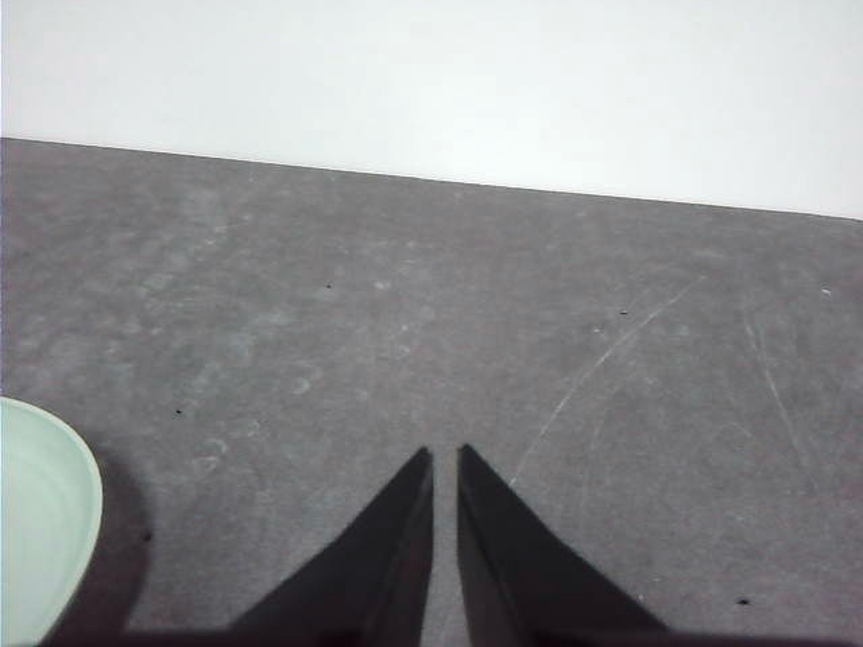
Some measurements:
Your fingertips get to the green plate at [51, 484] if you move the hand 7 in left, 3 in down and 5 in forward.
